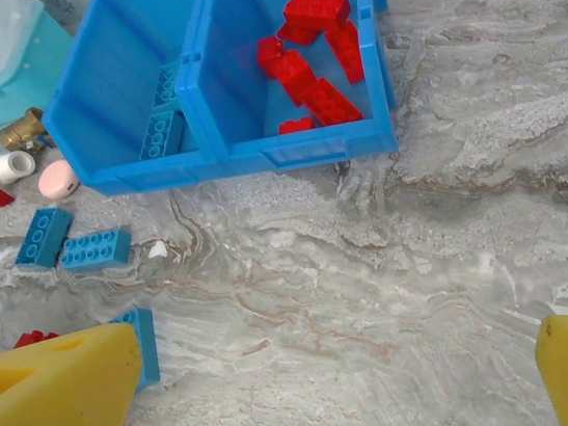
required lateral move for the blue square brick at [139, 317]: left
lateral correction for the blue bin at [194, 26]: left
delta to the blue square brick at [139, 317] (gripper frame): 17.0 cm left, 18.2 cm down and 20.0 cm forward
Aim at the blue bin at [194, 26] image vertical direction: up
